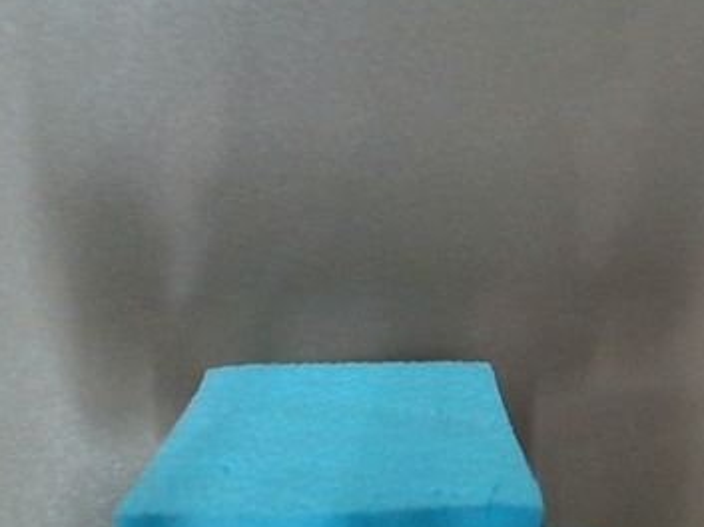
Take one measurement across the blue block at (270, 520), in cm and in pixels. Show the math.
Actual size: about 5.5 cm
Edges: (116, 520), (541, 520)
Size in the image = 541 - 116 = 425 px
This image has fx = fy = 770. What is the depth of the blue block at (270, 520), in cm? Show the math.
Depth = focal length * actual size / size in the image = 770 * 5.5 / 425 = 10.0 cm
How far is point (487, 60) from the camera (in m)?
0.156
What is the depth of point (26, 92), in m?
0.144
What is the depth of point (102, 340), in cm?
15.3
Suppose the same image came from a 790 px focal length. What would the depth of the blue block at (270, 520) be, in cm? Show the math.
Depth = focal length * actual size / size in the image = 790 * 5.5 / 425 = 10.2 cm
